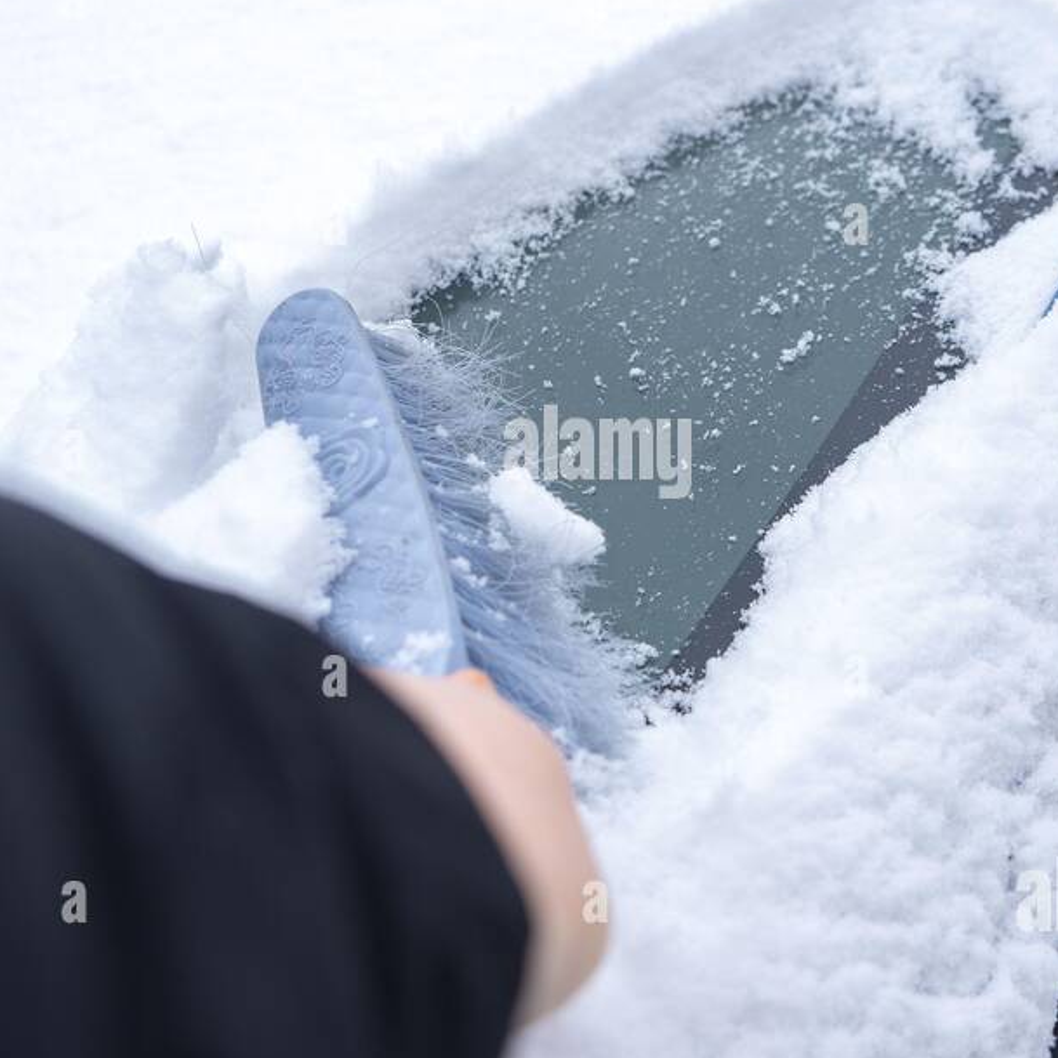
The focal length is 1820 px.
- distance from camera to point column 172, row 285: 88.1 cm
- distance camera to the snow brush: 72.0 cm
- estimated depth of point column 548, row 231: 94.9 cm
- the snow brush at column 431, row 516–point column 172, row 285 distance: 24.1 cm
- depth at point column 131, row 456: 82.2 cm
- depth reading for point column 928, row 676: 70.5 cm
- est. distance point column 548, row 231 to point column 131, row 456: 25.5 cm
